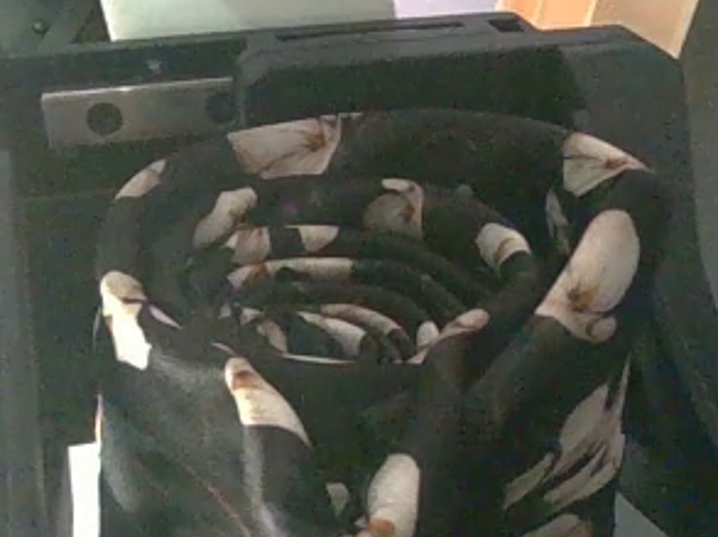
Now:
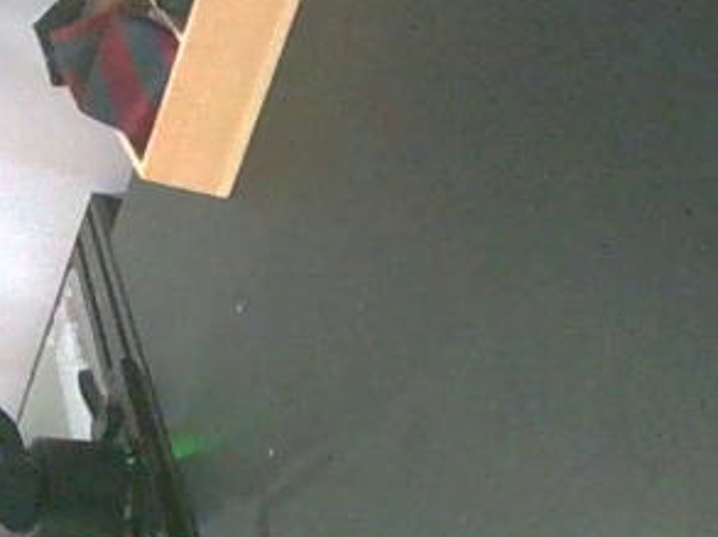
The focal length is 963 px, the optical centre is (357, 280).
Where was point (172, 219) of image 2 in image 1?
hidden
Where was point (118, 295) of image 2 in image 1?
hidden
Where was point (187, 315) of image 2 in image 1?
hidden
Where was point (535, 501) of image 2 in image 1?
out of view
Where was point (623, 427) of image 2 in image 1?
out of view
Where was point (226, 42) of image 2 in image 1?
hidden
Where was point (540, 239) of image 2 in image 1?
out of view
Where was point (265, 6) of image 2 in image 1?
hidden
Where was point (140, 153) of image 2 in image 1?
hidden
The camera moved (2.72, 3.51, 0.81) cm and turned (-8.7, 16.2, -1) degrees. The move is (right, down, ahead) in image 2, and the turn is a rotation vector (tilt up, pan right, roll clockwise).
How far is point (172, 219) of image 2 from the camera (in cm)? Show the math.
Match in image 1: hidden, so can't triangulate
Estimated depth ≈ 63.8 cm
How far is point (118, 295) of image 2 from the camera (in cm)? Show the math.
Match in image 1: hidden, so can't triangulate
Estimated depth ≈ 71.1 cm
